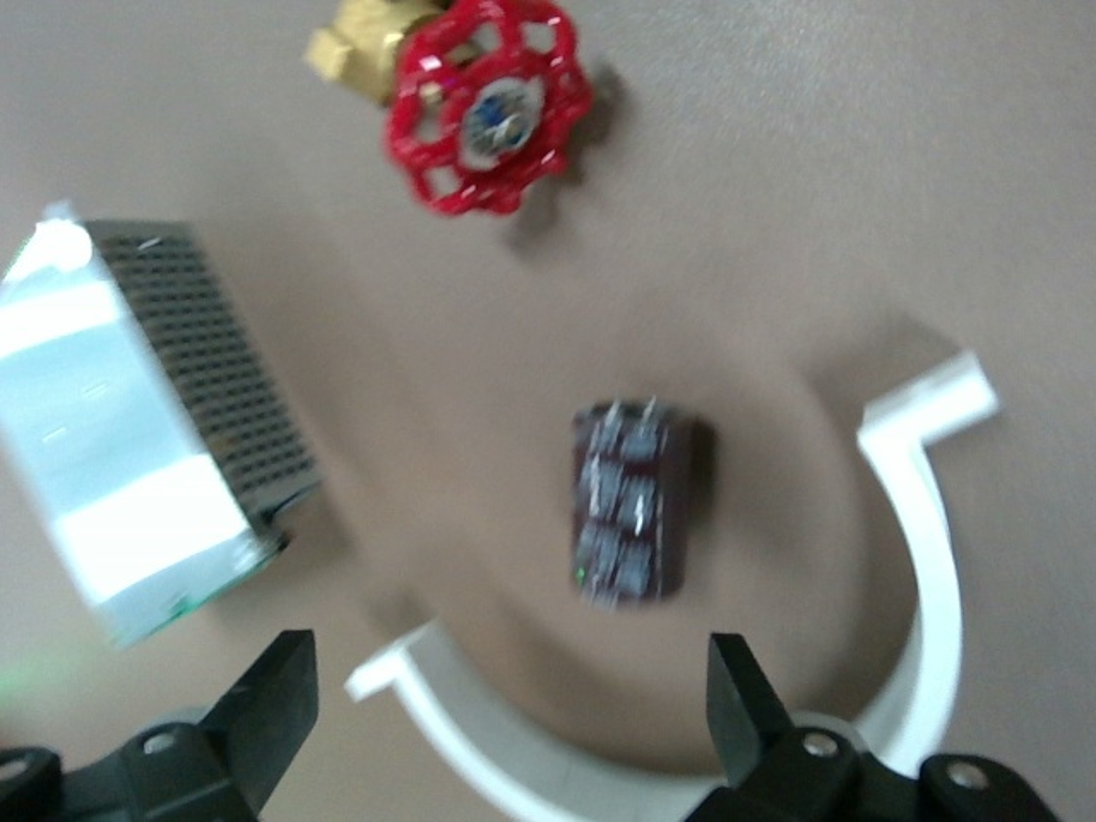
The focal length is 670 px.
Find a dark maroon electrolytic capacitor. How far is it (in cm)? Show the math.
Location: (625, 500)
Endpoints: (573, 499), (690, 505)
Size in pixels = sqrt((690 - 573)^2 + (505 - 499)^2) = 117 px
Actual size: about 2.9 cm
Depth = focal length * actual size / size in pixels = 670 * 2.9 / 117 = 16.6 cm
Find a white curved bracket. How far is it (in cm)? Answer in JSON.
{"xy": [937, 591], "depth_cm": 13.5}
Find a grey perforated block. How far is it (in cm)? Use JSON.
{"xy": [156, 430], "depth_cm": 20.9}
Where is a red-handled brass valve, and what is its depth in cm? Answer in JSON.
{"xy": [488, 103], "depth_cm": 14.1}
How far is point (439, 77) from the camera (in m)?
0.131
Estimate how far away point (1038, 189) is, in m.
0.134
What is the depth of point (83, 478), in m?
0.232
